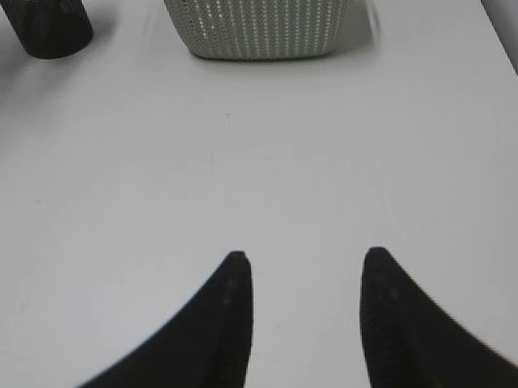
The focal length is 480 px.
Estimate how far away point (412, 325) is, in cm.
8.4
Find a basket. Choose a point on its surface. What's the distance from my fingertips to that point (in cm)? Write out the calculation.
Where the fingertips would meet: pixel (309, 289), depth ≈ 12.1 cm
Basket: pixel (228, 16), depth ≈ 48.8 cm
Forward = object depth - fingertip depth = 48.8 - 12.1 = 36.7 cm
Right of the fingertips ≈ -8.6 cm
Down from the fingertips ≈ -20.1 cm
Distance = sqrt(forward^2 + right^2 + down^2) = sqrt(36.7^2 + (-8.6)^2 + (-20.1)^2) = 42.7 cm
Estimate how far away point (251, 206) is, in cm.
41.0
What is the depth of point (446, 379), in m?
0.068
